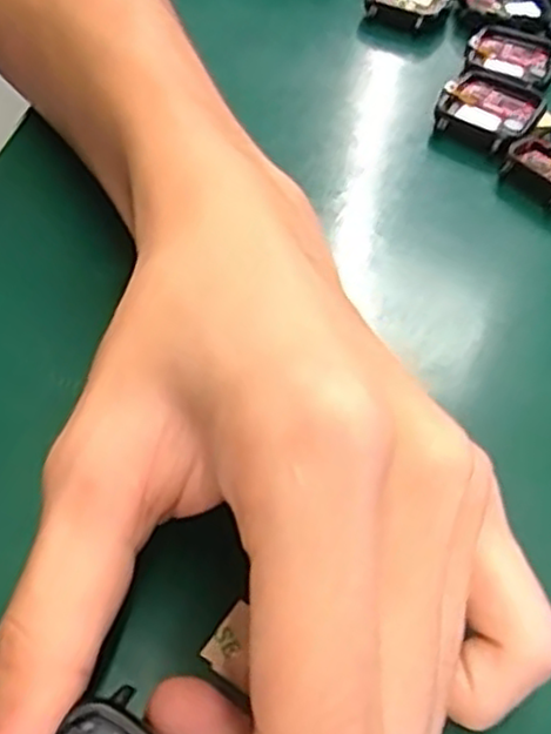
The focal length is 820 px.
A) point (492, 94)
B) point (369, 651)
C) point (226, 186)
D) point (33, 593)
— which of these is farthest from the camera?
point (492, 94)

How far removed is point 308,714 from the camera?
0.12m

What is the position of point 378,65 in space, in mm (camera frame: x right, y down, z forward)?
(49, -145, 387)

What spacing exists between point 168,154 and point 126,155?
0.058 feet

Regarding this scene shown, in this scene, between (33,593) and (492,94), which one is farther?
(492,94)

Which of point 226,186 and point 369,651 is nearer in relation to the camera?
point 369,651

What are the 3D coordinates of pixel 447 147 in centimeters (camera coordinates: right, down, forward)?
(6.8, -8.8, 32.7)

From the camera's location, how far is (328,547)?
13.0 centimetres

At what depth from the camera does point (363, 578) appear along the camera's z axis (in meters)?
0.13

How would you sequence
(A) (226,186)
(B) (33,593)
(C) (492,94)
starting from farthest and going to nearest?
(C) (492,94) → (A) (226,186) → (B) (33,593)

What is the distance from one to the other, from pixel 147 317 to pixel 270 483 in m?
0.06

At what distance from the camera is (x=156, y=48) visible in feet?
0.81

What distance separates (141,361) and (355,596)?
6.6 centimetres

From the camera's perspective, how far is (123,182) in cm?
22.6

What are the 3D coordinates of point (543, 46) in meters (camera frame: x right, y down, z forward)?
(0.122, -0.147, 0.374)

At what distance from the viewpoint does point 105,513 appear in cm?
15.7

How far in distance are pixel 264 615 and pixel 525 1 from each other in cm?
36.6

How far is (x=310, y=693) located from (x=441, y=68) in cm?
32.5

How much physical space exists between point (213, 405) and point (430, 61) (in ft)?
0.94

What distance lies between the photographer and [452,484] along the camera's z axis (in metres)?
0.15

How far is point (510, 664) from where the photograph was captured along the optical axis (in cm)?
17.0

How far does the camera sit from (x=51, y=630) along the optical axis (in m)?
0.15
